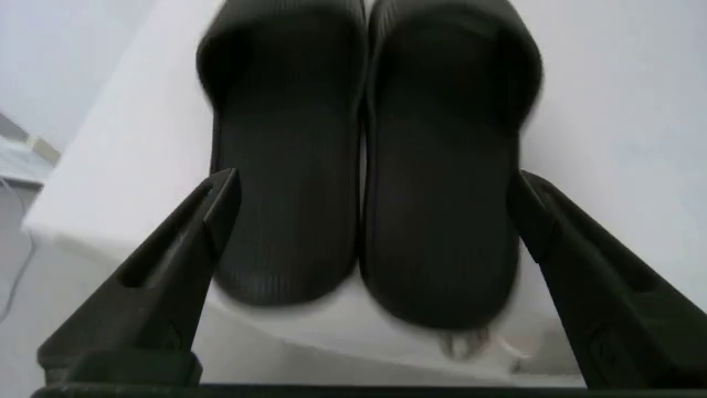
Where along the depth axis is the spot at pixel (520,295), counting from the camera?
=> It's about 17.1 centimetres away.
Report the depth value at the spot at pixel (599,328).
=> The camera is 8.3 centimetres from the spot at pixel (599,328).
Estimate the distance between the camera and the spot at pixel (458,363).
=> Estimated at 16.2 centimetres.
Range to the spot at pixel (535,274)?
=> It's 17.7 centimetres away.
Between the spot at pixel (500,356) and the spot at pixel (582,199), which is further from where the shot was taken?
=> The more distant is the spot at pixel (582,199).
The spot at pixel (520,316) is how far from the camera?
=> 16.6 centimetres, roughly.
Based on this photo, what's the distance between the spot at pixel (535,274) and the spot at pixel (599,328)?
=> ~10.0 centimetres
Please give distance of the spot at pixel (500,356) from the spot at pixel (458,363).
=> That's roughly 1.9 centimetres.
